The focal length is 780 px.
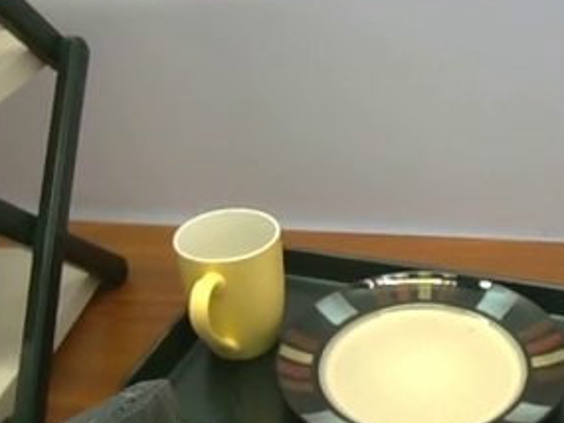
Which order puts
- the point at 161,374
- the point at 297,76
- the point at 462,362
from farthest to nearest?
the point at 297,76
the point at 161,374
the point at 462,362

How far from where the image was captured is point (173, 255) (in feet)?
2.597

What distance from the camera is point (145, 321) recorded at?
699 mm

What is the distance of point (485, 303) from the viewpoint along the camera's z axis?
630 mm

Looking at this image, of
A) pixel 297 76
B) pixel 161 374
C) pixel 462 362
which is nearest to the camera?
pixel 462 362

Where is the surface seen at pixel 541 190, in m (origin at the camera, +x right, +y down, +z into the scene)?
(0.248, -0.021, 0.727)

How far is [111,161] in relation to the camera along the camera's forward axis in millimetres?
839

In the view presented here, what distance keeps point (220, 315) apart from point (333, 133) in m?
0.246

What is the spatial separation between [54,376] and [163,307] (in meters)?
0.114

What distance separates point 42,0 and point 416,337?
462 mm

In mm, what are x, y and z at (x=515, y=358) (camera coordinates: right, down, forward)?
(179, 113, 574)

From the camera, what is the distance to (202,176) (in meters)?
0.820

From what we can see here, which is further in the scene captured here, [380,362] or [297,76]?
[297,76]

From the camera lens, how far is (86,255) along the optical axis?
2.267 ft

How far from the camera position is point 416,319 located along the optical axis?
63.5 cm

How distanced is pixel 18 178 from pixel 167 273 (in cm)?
22.2

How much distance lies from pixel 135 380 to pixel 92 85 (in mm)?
328

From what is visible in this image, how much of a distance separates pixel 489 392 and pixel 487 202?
25.1cm

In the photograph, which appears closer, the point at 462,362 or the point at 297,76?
the point at 462,362

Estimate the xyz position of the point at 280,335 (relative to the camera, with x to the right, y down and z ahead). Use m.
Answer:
(-0.001, 0.103, 0.648)

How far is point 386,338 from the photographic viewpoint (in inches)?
24.29

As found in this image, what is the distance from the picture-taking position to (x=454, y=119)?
71.9 cm
